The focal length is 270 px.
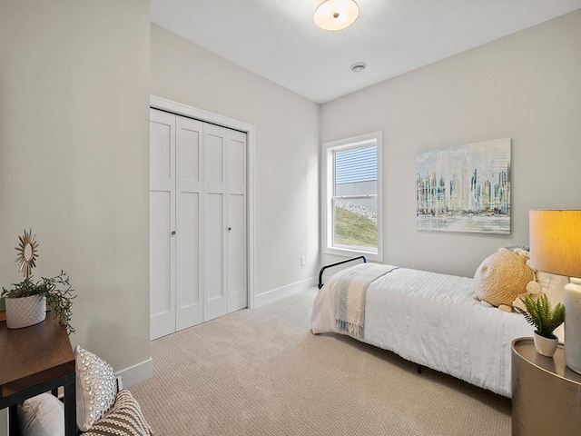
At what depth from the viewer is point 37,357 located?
3.01 ft

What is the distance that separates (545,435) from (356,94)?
12.2 ft

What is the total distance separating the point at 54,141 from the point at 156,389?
5.59 ft

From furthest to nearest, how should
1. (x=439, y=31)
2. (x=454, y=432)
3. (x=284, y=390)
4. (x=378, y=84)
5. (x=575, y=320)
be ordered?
(x=378, y=84), (x=439, y=31), (x=284, y=390), (x=454, y=432), (x=575, y=320)

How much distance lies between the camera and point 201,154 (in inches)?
111

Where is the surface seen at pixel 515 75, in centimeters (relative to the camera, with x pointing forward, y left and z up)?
(256, -215, 136)

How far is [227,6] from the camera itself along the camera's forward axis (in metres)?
2.21

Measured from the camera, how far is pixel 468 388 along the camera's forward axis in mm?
1837

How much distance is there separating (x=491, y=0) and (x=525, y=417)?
2.84 m

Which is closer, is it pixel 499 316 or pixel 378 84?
pixel 499 316

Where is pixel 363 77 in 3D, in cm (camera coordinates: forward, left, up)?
(337, -92, 176)

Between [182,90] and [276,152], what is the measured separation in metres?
1.33

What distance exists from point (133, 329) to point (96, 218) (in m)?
0.81

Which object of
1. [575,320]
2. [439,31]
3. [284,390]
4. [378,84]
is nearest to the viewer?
[575,320]

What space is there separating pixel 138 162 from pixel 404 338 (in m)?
2.34

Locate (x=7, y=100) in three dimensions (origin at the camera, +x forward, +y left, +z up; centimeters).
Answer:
(142, 150, 62)

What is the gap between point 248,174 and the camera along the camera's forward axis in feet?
10.6

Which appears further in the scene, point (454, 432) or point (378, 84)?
point (378, 84)

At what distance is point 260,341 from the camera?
2482mm

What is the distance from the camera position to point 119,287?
1.81 m

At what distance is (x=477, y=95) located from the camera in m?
2.78

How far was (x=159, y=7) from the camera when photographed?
7.33ft

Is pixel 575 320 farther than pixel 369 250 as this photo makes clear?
No
